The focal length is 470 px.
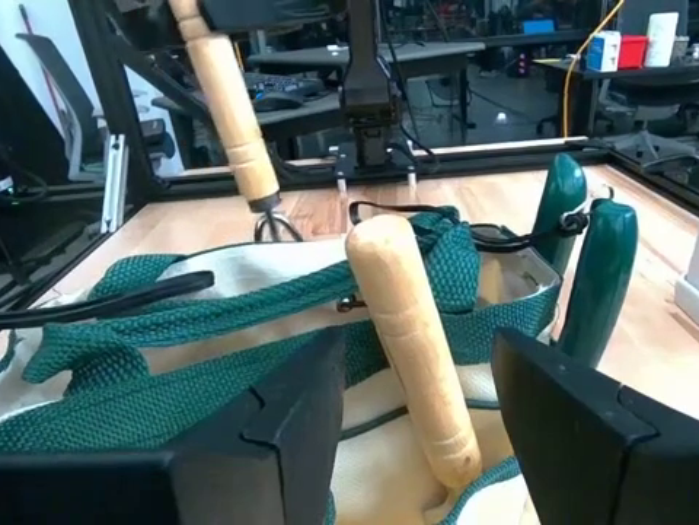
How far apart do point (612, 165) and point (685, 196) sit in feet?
0.555

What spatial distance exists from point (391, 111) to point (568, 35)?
3.749 metres

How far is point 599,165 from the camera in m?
0.702

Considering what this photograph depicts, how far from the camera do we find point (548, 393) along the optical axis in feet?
0.248

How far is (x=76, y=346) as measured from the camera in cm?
13.7

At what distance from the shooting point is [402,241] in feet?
0.359

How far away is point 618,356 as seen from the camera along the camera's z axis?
32.3cm

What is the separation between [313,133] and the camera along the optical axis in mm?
1089

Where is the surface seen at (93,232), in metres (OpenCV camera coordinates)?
(-0.347, -0.041, 0.666)

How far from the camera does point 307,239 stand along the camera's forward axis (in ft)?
1.868

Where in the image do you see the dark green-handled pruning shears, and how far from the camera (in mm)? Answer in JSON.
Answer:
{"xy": [591, 263], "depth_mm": 132}

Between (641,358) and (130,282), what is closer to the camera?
(130,282)

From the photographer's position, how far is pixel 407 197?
2.185 ft

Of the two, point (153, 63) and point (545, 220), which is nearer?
point (545, 220)

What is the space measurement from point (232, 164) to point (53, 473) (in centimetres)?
17.3

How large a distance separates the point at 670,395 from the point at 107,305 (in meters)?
0.319

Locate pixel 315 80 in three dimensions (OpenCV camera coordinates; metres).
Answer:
(-0.085, -0.464, 1.214)

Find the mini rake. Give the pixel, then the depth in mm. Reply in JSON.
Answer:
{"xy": [236, 108], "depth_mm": 189}

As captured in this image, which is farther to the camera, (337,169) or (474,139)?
(474,139)
